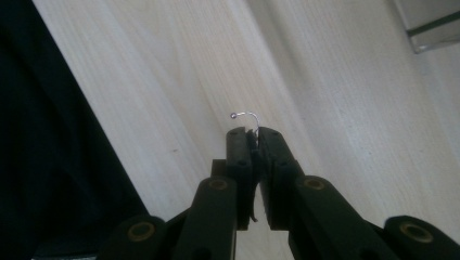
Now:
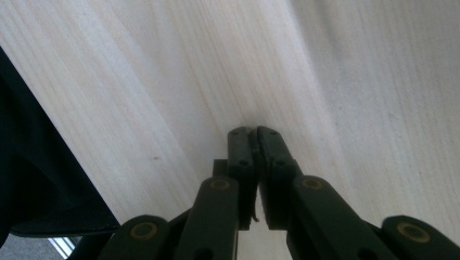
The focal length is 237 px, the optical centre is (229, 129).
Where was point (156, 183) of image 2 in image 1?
[175, 171]
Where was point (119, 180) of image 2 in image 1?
[147, 170]
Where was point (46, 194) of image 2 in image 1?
[74, 206]
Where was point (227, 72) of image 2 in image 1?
[224, 86]
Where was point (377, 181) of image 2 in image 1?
[340, 162]
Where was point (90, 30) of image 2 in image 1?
[133, 63]
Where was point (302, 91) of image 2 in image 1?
[277, 97]
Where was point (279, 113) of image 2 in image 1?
[262, 113]
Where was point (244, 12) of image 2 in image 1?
[234, 47]
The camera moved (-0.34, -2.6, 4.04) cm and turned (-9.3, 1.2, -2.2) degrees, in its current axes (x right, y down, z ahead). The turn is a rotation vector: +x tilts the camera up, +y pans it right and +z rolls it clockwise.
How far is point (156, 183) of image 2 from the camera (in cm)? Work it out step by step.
Same point in image 1: (175, 171)
Lens distortion: small
Without the rotation = (175, 171) rotated by (9.3, -1.2, 2.2) degrees = (170, 130)
Disparity in y = 130 - 183 = -53 px
Pixels from centre = 130 - 129 = 1 px
Depth = (focal length · move down - pixels from centre · move ahead) / disparity = (237 · (-2.6) - 1 · 4.04) / (-53) = (-616.2 - 4.04) / (-53) = -620.24 / (-53) = 11.7 cm
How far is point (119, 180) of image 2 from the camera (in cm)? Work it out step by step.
Same point in image 1: (147, 170)
Lens distortion: small
Without the rotation = (147, 170) rotated by (9.3, -1.2, 2.2) degrees = (142, 128)
Disparity in y = 128 - 180 = -52 px
Pixels from centre = 128 - 129 = -1 px
Depth = (focal length · move down - pixels from centre · move ahead) / disparity = (237 · (-2.6) - (-1) · 4.04) / (-52) = (-616.2 - (-4.04)) / (-52) = -612.16 / (-52) = 11.8 cm
